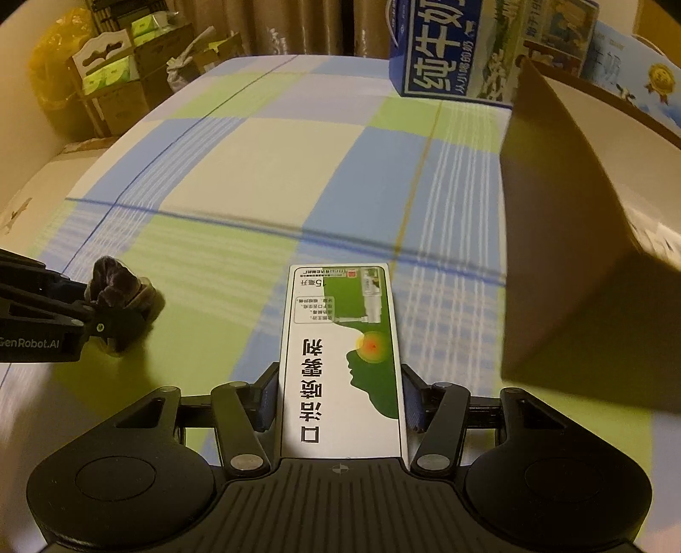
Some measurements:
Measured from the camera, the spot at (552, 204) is 13.1 cm away.
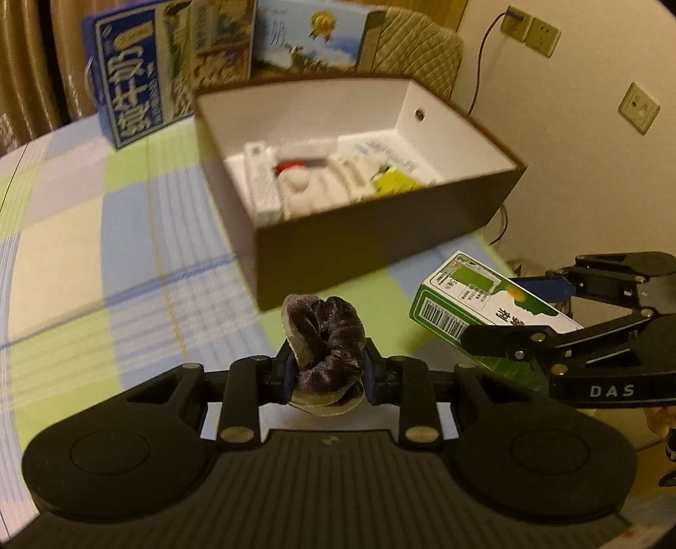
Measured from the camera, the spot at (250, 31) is 41.6 cm away.
